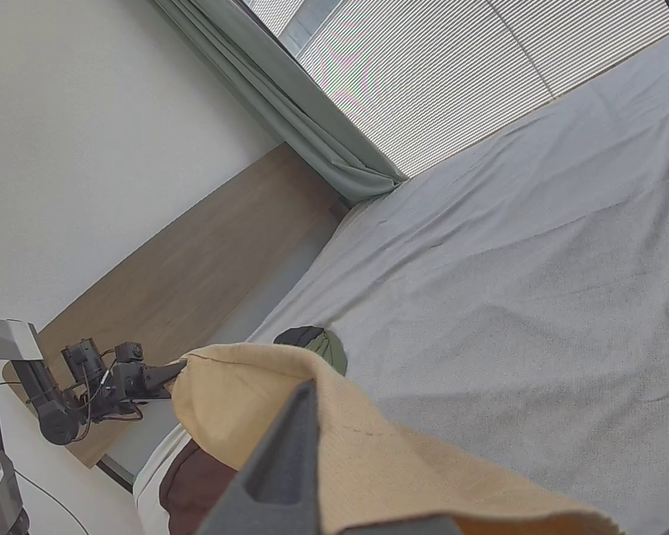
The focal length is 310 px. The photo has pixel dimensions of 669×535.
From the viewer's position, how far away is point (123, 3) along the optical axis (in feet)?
3.454

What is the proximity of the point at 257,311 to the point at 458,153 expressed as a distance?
3.188ft

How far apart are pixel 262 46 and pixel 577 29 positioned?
1.235 metres

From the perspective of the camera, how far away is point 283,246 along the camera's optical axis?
129.8cm

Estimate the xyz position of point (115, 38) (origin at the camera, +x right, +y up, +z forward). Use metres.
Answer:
(-1.044, 1.036, 1.015)

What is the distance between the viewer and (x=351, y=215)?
1459mm

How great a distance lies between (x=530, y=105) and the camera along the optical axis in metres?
0.927

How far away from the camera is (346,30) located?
3.421 feet

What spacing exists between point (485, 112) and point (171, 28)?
1.605 metres

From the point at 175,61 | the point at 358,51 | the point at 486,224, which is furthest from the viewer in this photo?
the point at 175,61

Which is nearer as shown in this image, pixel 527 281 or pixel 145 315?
pixel 527 281

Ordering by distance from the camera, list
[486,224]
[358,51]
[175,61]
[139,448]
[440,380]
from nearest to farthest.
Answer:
1. [440,380]
2. [486,224]
3. [139,448]
4. [358,51]
5. [175,61]

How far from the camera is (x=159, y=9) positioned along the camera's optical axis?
118.2 cm

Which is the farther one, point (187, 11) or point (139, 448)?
point (187, 11)

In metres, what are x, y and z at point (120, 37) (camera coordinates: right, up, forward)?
(-1.029, 1.057, 1.033)

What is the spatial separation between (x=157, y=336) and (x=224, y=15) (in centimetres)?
134.9

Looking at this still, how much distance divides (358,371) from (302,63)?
131.0 centimetres

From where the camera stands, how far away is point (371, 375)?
20.11 inches

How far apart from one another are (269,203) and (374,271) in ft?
2.275

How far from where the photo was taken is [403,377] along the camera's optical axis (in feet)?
1.494

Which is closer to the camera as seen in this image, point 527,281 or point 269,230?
point 527,281

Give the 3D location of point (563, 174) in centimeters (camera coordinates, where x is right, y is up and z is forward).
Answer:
(45.2, 16.6, 51.1)

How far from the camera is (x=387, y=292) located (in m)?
0.681
